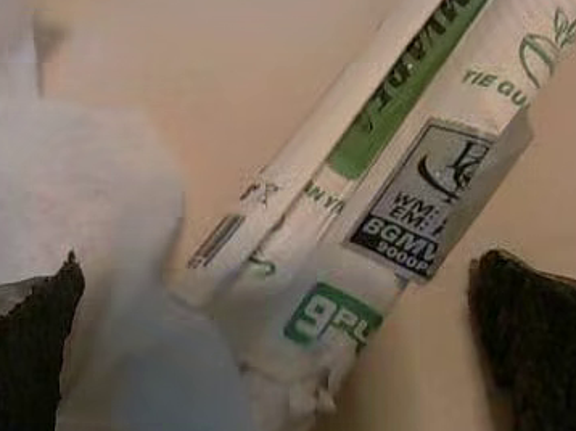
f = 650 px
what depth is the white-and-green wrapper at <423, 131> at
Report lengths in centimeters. Estimated at 10.5 cm.
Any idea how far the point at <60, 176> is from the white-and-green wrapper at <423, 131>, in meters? Looks like 0.059 m.
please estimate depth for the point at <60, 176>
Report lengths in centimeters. About 10.3 cm from the camera.
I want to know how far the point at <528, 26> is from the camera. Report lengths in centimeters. Roughly 11.0 cm.
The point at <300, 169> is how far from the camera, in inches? It's roughly 3.8 in from the lens.
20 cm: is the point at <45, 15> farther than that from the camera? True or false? False.
